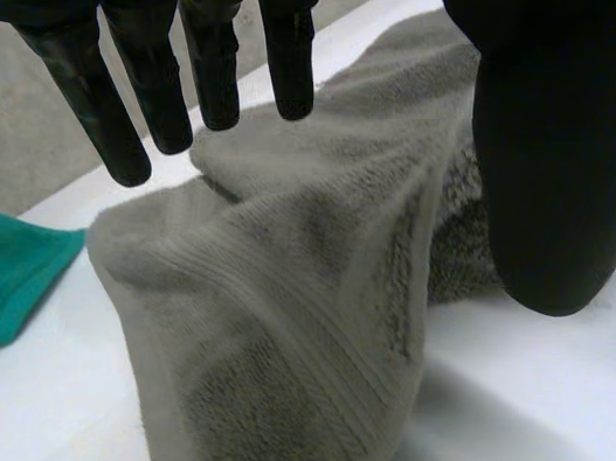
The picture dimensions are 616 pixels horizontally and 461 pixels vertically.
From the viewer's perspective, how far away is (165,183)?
0.464 m

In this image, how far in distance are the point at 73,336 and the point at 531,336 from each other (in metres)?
0.269

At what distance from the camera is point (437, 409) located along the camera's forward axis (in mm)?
169

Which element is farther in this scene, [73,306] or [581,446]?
[73,306]

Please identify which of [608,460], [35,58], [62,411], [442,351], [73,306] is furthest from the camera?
[35,58]

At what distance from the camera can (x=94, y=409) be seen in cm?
22.7

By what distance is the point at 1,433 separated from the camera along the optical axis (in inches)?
9.39

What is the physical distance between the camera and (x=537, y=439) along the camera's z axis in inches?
5.93

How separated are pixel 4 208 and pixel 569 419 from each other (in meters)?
0.718

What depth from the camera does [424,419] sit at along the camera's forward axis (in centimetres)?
16.6

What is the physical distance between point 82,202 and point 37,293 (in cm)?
23.8

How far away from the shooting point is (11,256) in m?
0.388

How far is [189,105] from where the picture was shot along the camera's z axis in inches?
29.26

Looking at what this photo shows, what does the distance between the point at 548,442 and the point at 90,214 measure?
0.475 metres

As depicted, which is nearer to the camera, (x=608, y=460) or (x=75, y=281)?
(x=608, y=460)

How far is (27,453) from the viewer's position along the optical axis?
0.716 feet

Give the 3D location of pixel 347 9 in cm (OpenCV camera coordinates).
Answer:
(7.2, -40.2, 85.5)

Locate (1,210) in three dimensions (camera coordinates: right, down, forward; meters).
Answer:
(-0.434, -0.028, 0.636)

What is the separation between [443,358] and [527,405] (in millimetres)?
35

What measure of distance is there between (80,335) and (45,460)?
9.3 centimetres

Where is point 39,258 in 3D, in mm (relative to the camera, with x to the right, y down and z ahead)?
(-232, 24, 387)

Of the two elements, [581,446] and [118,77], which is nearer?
[581,446]

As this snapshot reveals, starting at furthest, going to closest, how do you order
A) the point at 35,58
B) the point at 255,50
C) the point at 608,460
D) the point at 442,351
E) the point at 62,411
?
the point at 255,50 > the point at 35,58 > the point at 62,411 > the point at 442,351 > the point at 608,460
